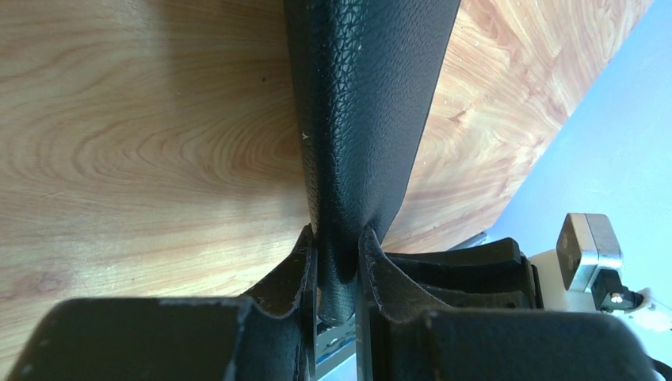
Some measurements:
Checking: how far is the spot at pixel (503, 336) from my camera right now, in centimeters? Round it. 3 centimetres
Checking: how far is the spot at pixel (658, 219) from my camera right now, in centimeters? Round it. 60 centimetres
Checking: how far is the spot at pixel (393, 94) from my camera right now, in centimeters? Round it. 10 centimetres
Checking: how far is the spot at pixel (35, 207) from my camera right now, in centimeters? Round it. 10 centimetres
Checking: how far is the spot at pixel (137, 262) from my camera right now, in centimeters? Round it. 13 centimetres
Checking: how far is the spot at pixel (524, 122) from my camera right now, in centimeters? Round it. 43 centimetres
